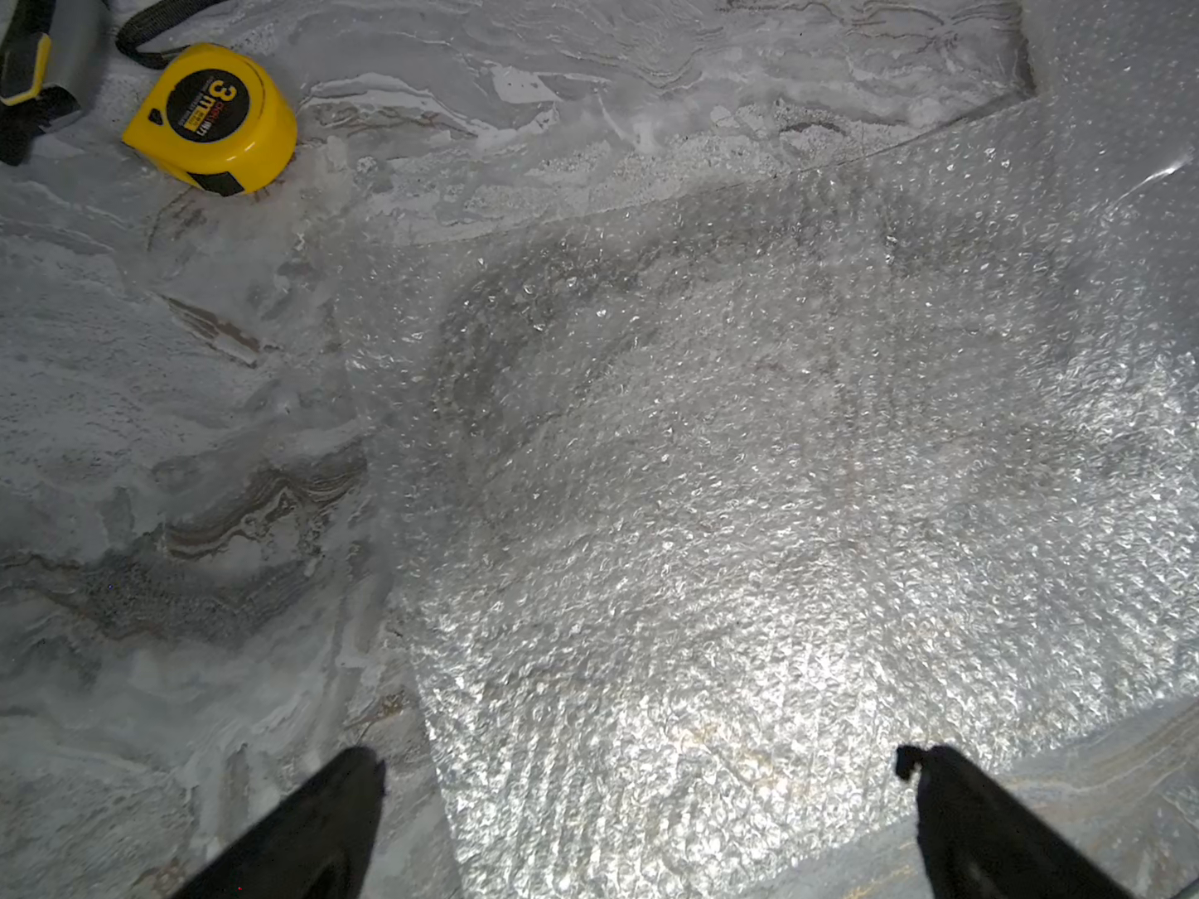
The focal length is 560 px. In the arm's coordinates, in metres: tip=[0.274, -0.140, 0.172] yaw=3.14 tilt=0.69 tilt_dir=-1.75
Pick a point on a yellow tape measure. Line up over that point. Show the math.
Yellow tape measure: at (213, 116)
Where the gripper would land: (606, 671)
Error right in the picture ≈ -0.178 m
Error up in the picture ≈ 0.226 m
Picture right, in the arm's axes = (cos(yaw), sin(yaw)) = (cos(3.14), sin(3.14)) = (-1.000, 0.002)
Picture up, in the arm's axes = (-sin(yaw), cos(yaw)) = (-0.002, -1.000)
Move = error right × picture right + error up × picture up = -0.178 × (-1.000, 0.002) + 0.226 × (-0.002, -1.000) = (0.178, -0.226) m
New position = tip + move = (0.274, -0.140) + (0.178, -0.226) = (0.452, -0.366) m
Distance to move = √(0.178² + (-0.226)²) = 0.288 m
Lined up before moving (within 0.02 m)? 0.288 ≥ 0.02, so no
